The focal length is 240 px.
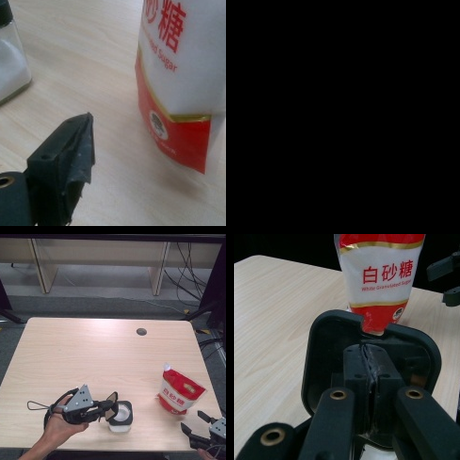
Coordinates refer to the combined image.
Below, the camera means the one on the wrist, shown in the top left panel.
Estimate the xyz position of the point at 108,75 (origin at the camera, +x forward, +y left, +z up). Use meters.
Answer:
(0.273, 0.004, 0.042)

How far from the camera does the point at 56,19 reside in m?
0.389

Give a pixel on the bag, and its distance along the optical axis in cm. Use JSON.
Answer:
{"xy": [202, 63], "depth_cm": 10.9}

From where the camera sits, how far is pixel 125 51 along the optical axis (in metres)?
0.308

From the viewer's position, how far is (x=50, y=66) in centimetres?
29.7

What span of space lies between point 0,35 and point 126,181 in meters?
0.160

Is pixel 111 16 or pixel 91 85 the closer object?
pixel 91 85

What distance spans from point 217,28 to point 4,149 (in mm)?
186

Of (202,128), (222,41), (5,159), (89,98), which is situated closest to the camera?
(222,41)

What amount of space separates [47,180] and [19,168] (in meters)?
0.145

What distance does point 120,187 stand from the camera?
173 mm

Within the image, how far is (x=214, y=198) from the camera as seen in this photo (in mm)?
158

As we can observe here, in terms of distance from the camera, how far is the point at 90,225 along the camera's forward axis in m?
0.157

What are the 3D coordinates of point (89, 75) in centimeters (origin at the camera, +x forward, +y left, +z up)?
(27.6, 2.5, 4.2)

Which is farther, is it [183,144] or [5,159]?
[5,159]

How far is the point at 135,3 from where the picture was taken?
0.419 metres

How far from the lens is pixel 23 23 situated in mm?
384

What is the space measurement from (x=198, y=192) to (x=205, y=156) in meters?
0.031
